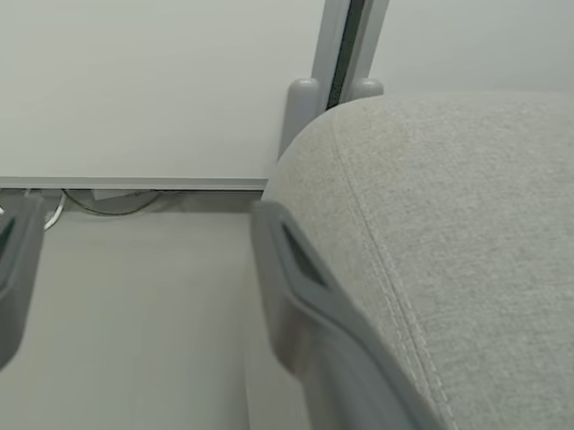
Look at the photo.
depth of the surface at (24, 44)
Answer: The camera is 57.6 cm from the surface at (24, 44).
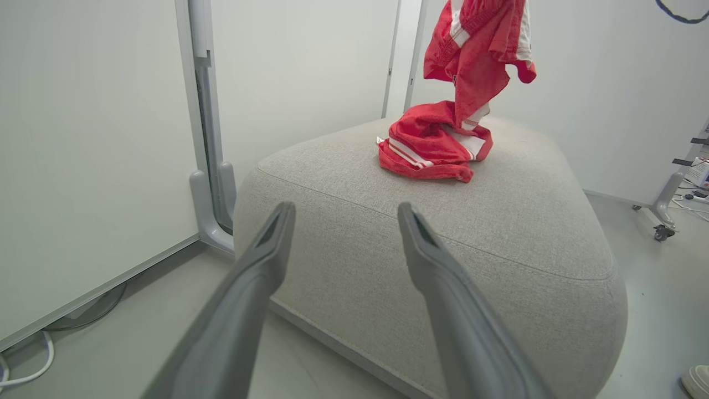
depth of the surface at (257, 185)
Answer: The camera is 42.9 cm from the surface at (257, 185).
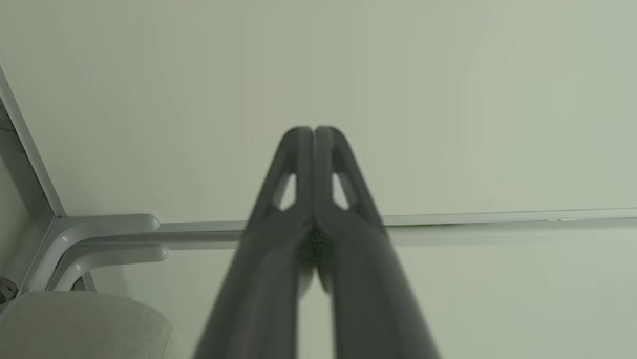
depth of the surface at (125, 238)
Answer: The camera is 98.9 cm from the surface at (125, 238).
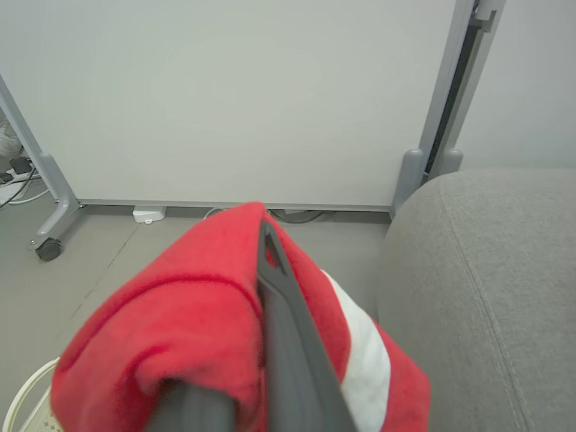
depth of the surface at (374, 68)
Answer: The camera is 56.7 cm from the surface at (374, 68).
